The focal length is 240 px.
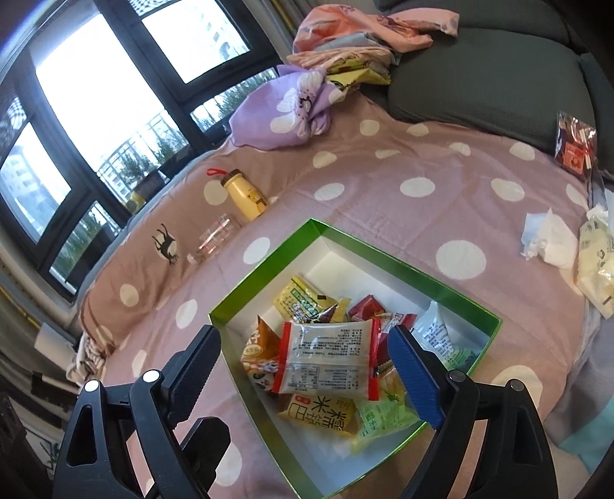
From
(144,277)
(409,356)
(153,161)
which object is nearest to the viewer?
(409,356)

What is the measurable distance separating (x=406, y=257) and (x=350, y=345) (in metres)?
0.17

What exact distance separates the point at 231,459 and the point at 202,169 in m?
0.65

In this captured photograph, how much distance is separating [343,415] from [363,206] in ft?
1.11

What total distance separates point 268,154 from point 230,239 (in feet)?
0.79

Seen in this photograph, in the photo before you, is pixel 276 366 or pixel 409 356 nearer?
pixel 409 356

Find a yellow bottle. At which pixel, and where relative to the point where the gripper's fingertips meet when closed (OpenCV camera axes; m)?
[246, 196], offset (-0.148, -0.200, 0.428)

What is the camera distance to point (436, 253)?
27.7 centimetres

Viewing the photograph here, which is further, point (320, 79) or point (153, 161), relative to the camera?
point (153, 161)

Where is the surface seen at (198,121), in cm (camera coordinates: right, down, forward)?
(-57.2, -75.6, 101.4)

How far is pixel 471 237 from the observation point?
0.863 feet

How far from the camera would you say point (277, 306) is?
0.33 meters

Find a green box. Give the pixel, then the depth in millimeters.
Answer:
[265,269], 317 millimeters

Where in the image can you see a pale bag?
(597, 261)

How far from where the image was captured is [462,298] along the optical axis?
0.507 ft

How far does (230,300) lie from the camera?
30.7 cm

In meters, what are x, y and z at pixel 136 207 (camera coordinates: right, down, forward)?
(-0.926, -0.300, 1.030)

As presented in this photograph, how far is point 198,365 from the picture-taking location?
8.2cm

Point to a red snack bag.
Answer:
(576, 146)

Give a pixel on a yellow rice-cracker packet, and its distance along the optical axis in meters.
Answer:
(321, 415), 0.184 meters

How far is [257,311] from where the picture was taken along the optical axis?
1.107ft

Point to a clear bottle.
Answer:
[213,238]

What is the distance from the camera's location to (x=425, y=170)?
404 millimetres
